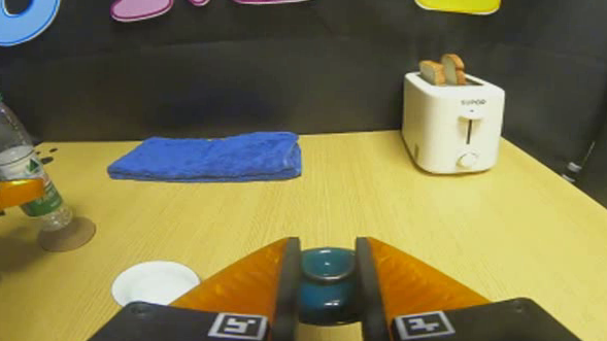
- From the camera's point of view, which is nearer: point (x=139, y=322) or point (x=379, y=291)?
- Point (x=139, y=322).
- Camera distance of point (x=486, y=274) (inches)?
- 9.3 inches.
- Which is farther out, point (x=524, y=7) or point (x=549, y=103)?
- Point (x=549, y=103).
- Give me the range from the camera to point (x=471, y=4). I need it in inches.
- 14.8 inches.
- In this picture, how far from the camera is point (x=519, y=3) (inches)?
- 13.7 inches.
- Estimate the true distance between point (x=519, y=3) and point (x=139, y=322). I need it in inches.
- 24.2 inches.
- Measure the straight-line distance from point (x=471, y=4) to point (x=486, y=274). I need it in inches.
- 17.6 inches.
